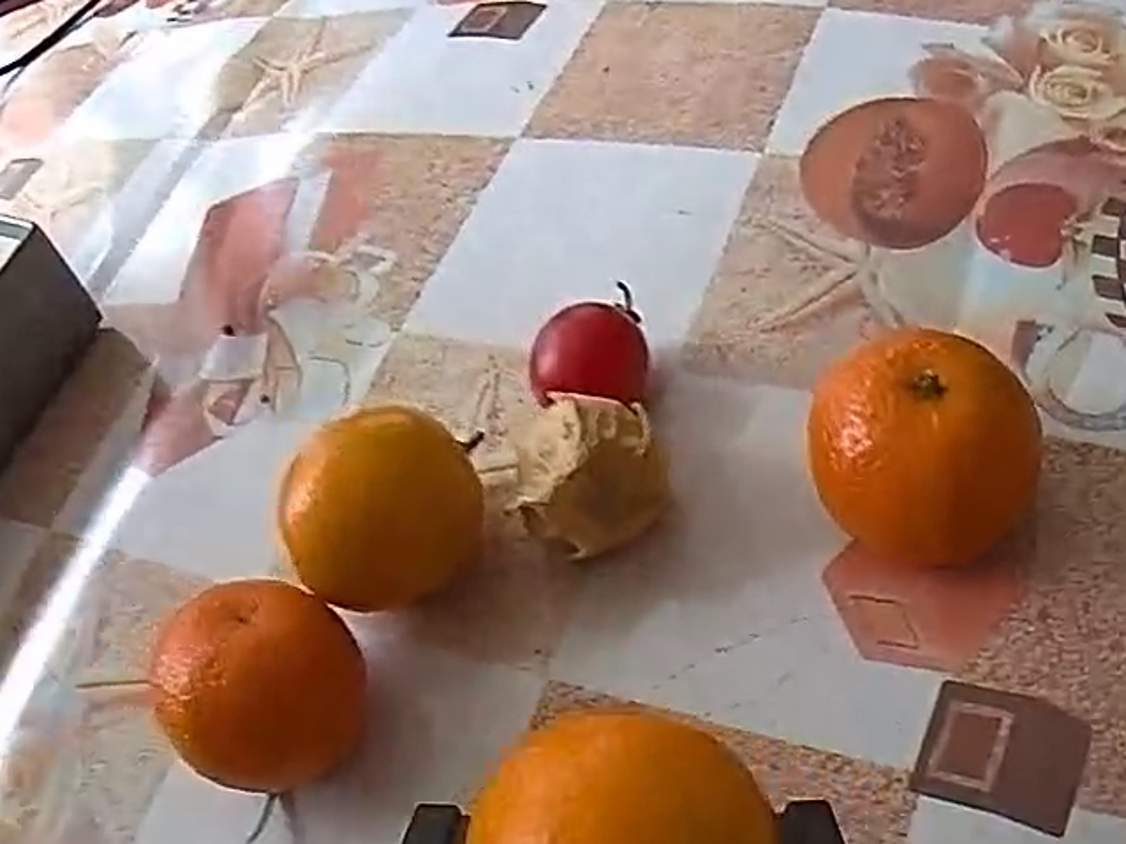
camera to the yellow-brown round fruit located at 381,499 distance pls
I need it in meters. Leave out the unit.
0.168
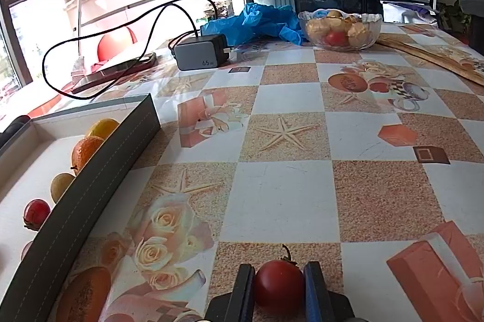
camera to the blue plastic bag located at 257,21 distance pls
I need it in meters. Leave out the unit.
0.361
